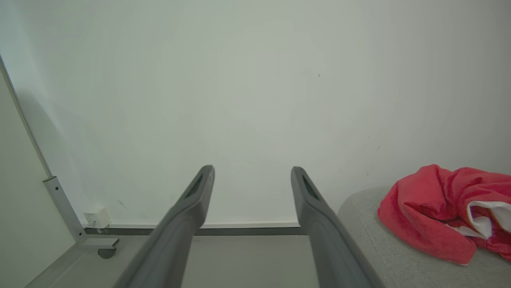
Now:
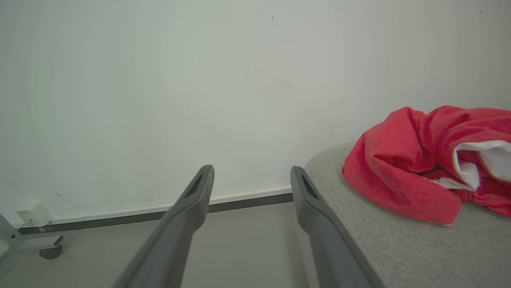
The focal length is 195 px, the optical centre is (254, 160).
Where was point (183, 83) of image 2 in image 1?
[240, 122]
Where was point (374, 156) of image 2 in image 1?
[404, 203]
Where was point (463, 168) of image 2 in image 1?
[477, 220]
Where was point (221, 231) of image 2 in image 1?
[255, 254]
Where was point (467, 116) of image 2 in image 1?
[480, 179]
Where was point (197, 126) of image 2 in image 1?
[246, 158]
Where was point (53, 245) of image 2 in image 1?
[111, 246]
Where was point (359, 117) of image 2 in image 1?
[395, 161]
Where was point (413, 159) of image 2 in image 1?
[438, 209]
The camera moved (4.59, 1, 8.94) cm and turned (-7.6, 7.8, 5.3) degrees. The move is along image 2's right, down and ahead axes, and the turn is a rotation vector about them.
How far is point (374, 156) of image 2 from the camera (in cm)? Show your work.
In image 1: (404, 203)
Lens distortion: small
Corrected for the turn = (404, 203) rotated by (7.6, -7.8, -5.3) degrees = (366, 163)
Disparity in x = 366 − 374 = -8 px, too small to triangulate
Estimated depth ≈ 21.6 cm
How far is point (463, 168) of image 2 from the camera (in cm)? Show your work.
In image 1: (477, 220)
Lens distortion: too large to triangulate
Estimated depth ≈ 18.1 cm
